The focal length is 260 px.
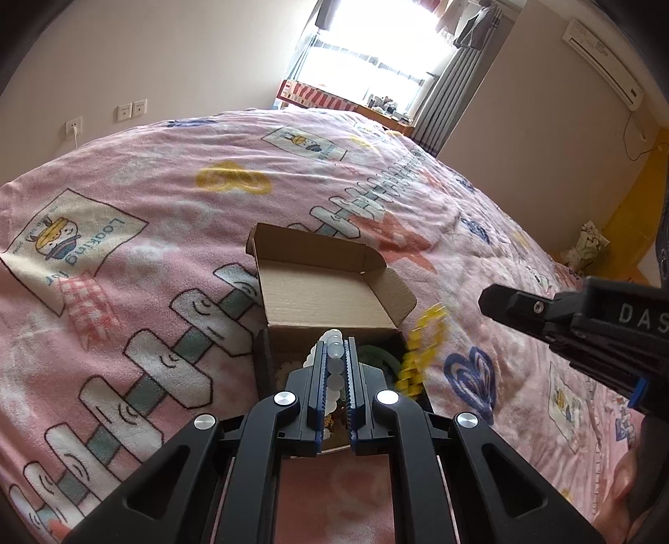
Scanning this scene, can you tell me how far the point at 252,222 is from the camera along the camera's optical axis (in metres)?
0.318

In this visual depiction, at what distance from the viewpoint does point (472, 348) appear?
0.336 meters

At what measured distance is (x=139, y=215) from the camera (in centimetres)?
24.4

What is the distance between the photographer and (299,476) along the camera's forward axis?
16.4cm

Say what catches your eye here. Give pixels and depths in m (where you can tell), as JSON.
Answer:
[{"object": "pink patterned bedspread", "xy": [209, 188], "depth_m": 0.321}, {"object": "white bead bracelet", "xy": [335, 364]}, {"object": "green bangle", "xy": [379, 356]}, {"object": "window", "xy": [376, 50]}, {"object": "open cardboard box", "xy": [322, 289], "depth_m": 0.274}]

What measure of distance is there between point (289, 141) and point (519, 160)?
5.820ft

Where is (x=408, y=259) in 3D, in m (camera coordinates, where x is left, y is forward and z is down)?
(-0.122, 0.404, -0.046)

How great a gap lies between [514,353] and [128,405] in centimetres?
54.1

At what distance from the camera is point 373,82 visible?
1992mm

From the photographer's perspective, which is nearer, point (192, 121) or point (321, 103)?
point (192, 121)

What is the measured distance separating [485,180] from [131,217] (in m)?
2.056

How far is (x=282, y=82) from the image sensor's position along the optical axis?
161.9 cm

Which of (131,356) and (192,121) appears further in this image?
(192,121)

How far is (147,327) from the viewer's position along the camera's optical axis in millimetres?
177

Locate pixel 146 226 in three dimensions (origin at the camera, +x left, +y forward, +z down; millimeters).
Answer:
(224, 243, -75)

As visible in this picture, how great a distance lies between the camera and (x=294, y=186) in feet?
1.337

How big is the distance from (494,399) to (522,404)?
8.2 centimetres

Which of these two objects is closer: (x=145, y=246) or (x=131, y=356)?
(x=131, y=356)
